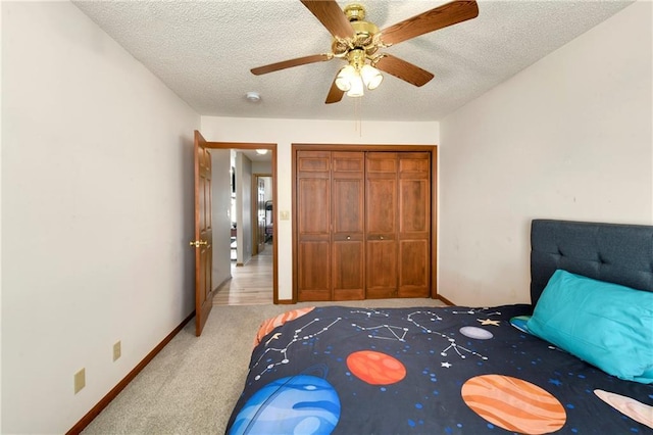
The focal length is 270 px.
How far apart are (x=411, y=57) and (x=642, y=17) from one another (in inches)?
49.3

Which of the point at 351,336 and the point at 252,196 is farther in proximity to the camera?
the point at 252,196

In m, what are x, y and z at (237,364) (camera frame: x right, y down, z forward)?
(-0.75, 1.22, 2.24)

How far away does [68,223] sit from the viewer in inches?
59.1

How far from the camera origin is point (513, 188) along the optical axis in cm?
237

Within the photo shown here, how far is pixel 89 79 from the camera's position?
1655 mm

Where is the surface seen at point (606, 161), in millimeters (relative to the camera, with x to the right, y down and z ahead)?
(1724, -342, 1649)

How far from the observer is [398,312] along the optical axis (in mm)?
1775

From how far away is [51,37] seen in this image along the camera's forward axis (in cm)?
141

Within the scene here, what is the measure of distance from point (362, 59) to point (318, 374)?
5.29 feet

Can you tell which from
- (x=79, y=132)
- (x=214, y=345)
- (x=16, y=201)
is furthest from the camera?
(x=214, y=345)

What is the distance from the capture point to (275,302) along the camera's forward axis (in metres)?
3.57

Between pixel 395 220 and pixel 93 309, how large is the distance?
3.20m

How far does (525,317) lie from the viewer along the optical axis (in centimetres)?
165

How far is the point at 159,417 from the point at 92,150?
5.61 ft

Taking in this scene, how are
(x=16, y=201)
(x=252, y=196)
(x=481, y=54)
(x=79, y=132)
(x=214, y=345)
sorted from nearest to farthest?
(x=16, y=201) < (x=79, y=132) < (x=481, y=54) < (x=214, y=345) < (x=252, y=196)

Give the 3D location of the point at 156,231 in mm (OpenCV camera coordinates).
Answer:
(-1507, 122, 2377)

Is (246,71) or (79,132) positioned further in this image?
(246,71)

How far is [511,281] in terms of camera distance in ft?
7.91

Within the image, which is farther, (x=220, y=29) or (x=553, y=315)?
(x=220, y=29)

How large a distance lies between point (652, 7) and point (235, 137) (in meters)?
3.57

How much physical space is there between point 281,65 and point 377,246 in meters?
2.64

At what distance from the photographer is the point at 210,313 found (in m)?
3.26
